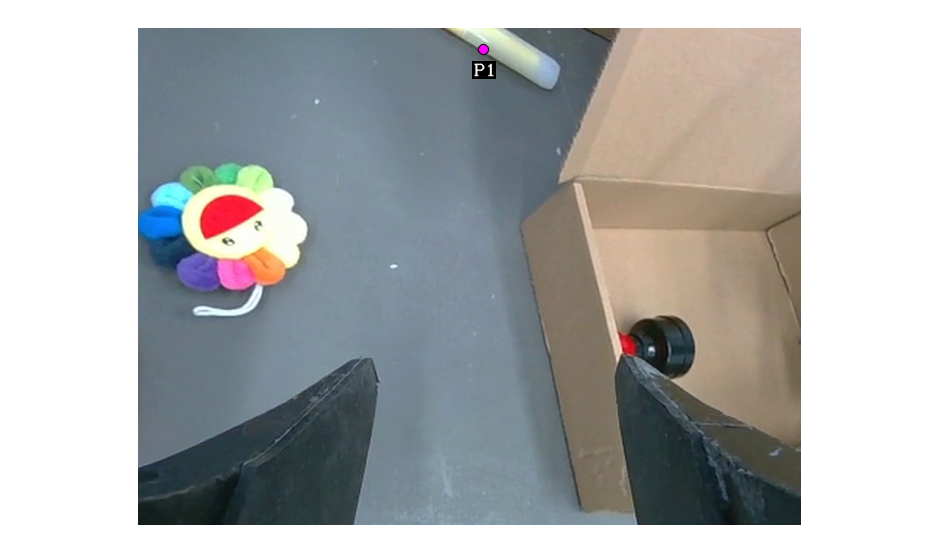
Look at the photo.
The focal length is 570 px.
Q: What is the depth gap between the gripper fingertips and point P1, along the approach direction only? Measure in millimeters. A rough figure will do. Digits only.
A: 305
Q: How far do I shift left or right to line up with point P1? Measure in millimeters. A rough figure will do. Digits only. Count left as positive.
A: +9
